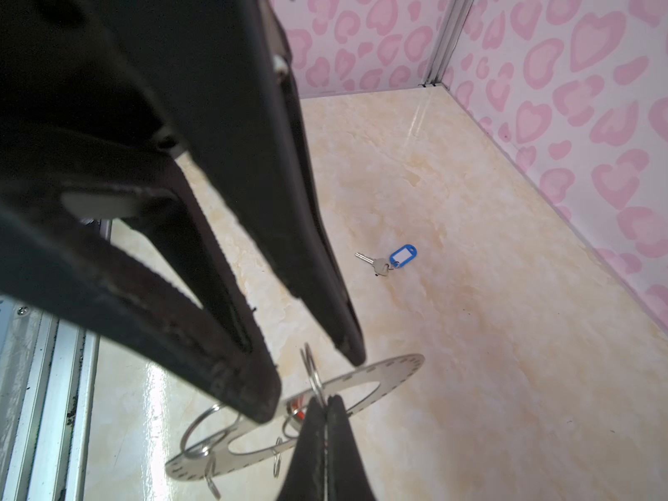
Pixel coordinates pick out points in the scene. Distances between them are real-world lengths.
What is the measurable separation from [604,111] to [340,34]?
19.72 inches

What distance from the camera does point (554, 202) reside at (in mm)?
535

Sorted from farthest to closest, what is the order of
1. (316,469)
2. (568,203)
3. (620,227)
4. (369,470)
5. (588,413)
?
(568,203), (620,227), (588,413), (369,470), (316,469)

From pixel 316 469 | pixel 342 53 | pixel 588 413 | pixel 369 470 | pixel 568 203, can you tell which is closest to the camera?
pixel 316 469

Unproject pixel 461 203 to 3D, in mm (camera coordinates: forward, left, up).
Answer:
(492, -217, 75)

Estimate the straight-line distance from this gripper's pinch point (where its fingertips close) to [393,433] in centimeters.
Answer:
25.1

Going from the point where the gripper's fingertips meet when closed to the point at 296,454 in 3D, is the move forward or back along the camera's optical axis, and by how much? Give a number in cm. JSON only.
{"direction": "back", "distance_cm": 2.5}

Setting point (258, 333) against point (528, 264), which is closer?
point (258, 333)

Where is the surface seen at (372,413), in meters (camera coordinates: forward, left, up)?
(0.305, -0.041, -0.165)

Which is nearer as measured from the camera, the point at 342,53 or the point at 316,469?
the point at 316,469

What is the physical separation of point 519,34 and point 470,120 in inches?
5.99

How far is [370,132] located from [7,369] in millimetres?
607

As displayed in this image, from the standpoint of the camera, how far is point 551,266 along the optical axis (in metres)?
0.44

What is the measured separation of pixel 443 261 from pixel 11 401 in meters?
0.52

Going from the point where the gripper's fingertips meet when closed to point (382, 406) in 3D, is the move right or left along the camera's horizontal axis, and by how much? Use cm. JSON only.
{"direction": "right", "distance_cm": 5.7}

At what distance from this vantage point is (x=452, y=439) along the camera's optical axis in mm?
302

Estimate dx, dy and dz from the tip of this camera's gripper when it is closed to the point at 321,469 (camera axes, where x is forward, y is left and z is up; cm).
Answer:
(-2.8, -0.2, 0.2)

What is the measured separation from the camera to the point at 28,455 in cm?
24.9

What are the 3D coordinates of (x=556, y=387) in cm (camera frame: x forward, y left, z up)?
(34.5, -26.5, -15.3)

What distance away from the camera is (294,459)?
0.07 meters

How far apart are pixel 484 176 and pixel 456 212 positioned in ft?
0.39

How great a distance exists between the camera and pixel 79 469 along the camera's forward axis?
24.9 centimetres

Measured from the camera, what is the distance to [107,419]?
27.2 centimetres

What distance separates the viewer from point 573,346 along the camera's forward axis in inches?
14.79

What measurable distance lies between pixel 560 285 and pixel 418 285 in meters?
0.21

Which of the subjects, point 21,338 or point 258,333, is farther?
point 21,338

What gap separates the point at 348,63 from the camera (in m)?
0.67
